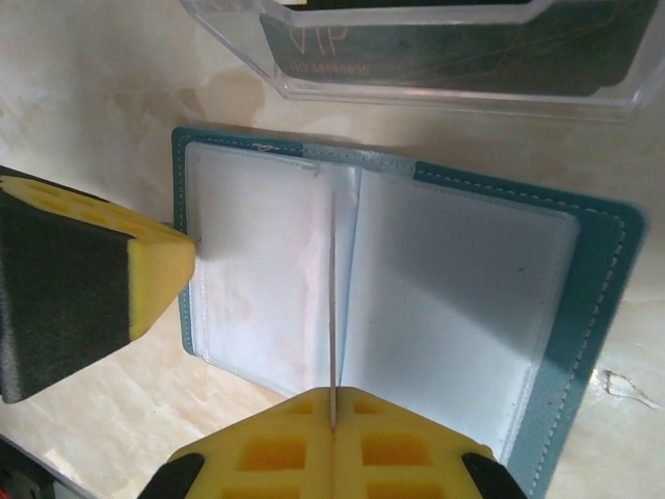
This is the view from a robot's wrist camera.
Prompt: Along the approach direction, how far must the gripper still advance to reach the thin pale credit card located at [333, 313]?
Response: 2.0in more.

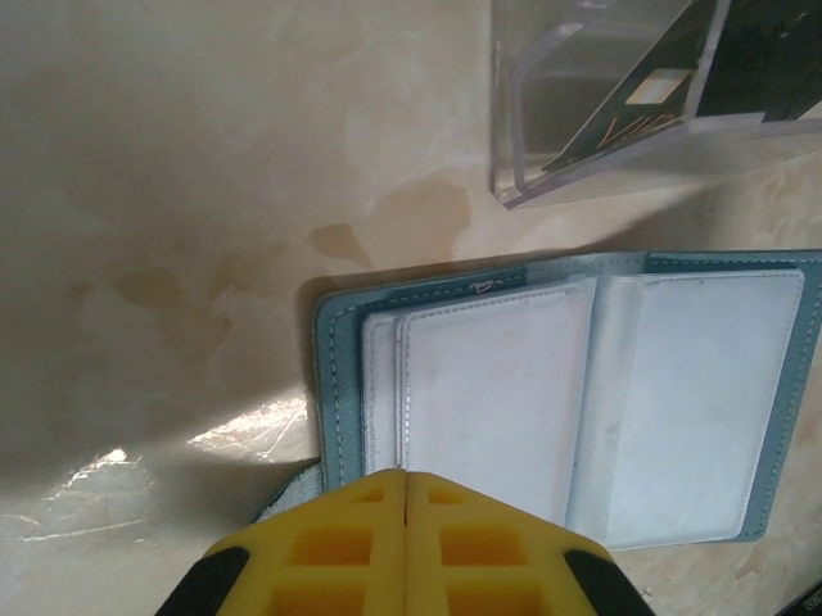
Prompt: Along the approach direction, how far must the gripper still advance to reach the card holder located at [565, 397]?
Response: 2.0in more.

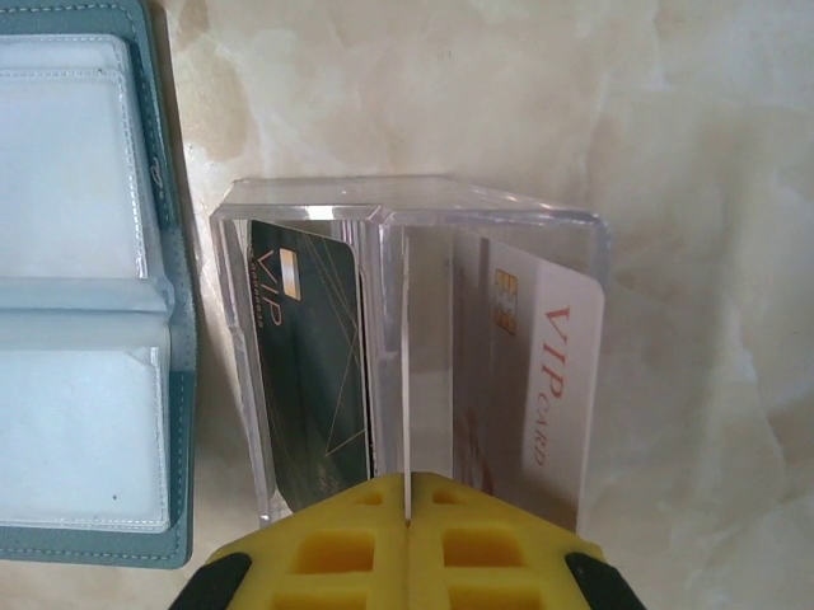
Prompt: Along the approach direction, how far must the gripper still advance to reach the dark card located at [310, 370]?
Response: 1.1in more.

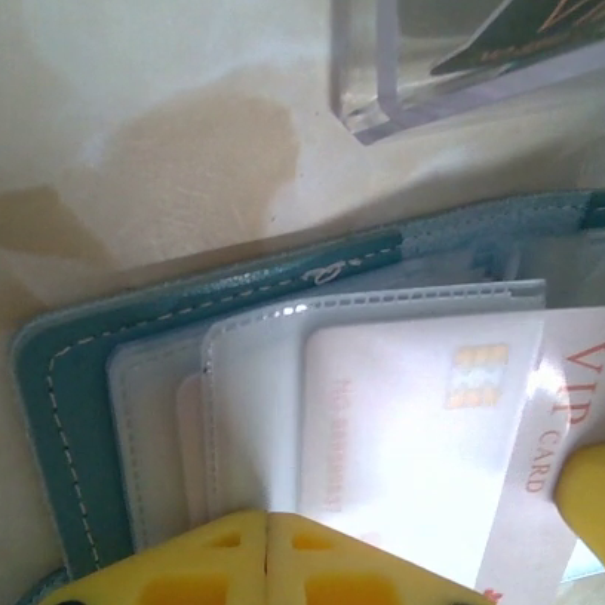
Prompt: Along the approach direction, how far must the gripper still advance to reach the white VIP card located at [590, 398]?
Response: 0.4in more.

